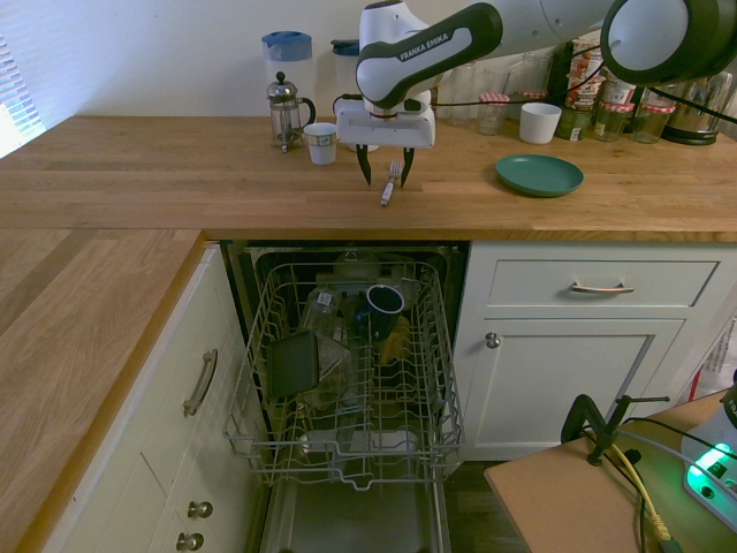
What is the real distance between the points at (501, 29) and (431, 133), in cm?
31.2
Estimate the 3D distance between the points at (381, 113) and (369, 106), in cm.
2.8
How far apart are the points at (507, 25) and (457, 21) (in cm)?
6.3
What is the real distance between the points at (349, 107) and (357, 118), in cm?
2.5
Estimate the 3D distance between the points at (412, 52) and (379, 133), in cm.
27.0
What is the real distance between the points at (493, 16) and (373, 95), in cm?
21.3
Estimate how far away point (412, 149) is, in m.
0.93
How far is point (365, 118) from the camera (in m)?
0.90
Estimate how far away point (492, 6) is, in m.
0.57
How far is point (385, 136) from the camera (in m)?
0.91
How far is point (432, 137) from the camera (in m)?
0.89
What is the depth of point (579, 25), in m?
0.55
